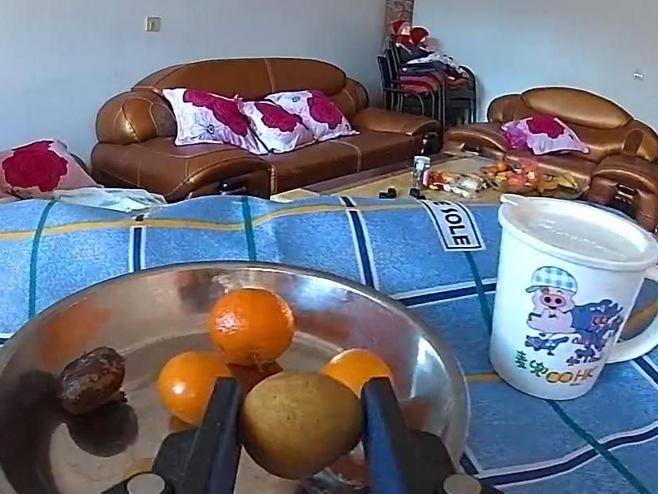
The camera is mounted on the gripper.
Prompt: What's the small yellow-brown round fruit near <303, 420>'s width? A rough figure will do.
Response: About 27 mm.

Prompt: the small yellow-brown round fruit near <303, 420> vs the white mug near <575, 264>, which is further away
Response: The white mug is deeper.

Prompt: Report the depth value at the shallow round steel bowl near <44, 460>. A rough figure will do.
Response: Estimated at 198 mm.

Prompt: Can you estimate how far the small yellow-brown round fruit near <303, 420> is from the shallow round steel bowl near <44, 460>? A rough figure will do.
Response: It's about 163 mm.

